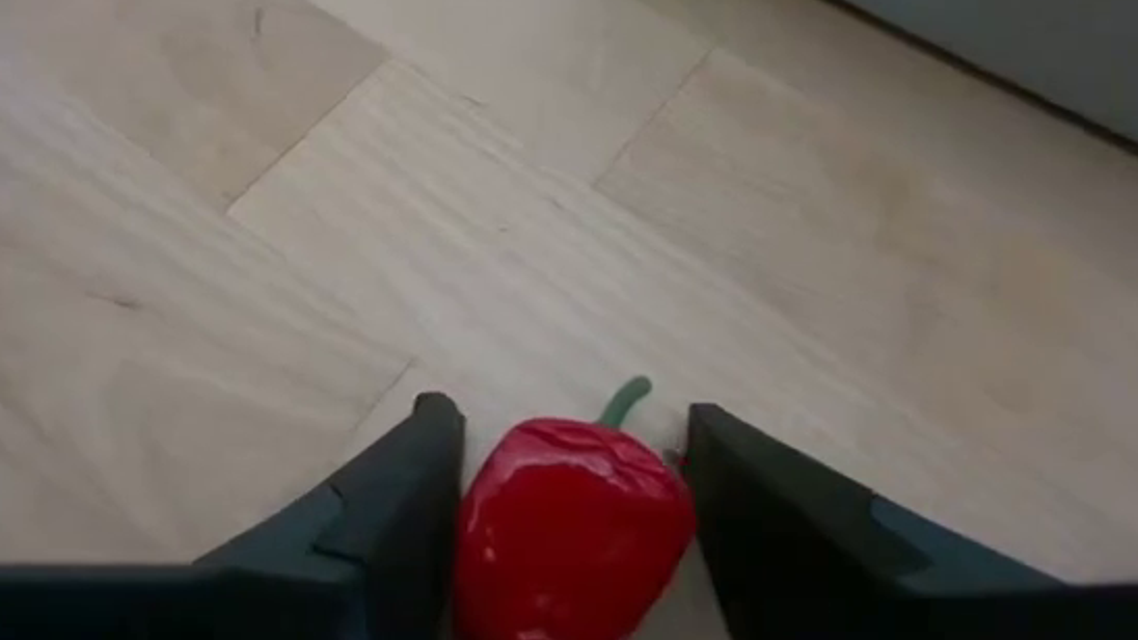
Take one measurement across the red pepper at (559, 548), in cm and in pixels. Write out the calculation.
Real size ≈ 3.1 cm
Endpoints: (455, 587), (690, 500)
Size in pixels = √((690 - 455)² + (587 - 500)²) = 251 px
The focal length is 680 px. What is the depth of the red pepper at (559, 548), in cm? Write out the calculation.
Depth = focal length × real size / size in pixels = 680 × 3.1 / 251 = 8.4 cm
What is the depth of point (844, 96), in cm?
13.3
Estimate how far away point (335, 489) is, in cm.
7.2
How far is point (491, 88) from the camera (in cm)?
12.8
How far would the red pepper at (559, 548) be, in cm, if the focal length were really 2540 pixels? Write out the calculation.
Depth = focal length × real size / size in pixels = 2540 × 3.1 / 251 = 31.4 cm
